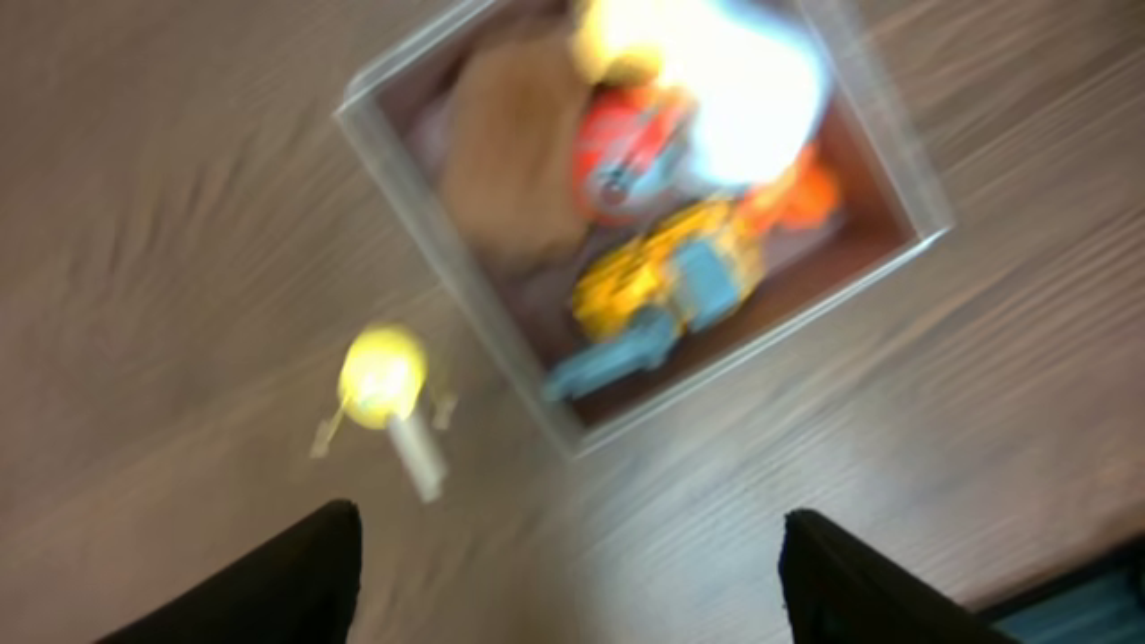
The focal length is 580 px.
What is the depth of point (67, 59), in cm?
33.1
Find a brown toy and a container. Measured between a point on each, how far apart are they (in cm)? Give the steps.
Brown toy: pixel (523, 90), depth ~ 25.5 cm
Container: pixel (897, 213), depth ~ 27.4 cm
Gap in the image plane ~ 18.3 cm
Depth gap = 27.4 - 25.5 = 1.9 cm
Total distance = sqrt(gap in the image plane**2 + depth gap**2) = sqrt(18.3**2 + 1.9**2) = 18.4 cm
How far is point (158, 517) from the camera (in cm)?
38.6
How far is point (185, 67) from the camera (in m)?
0.33
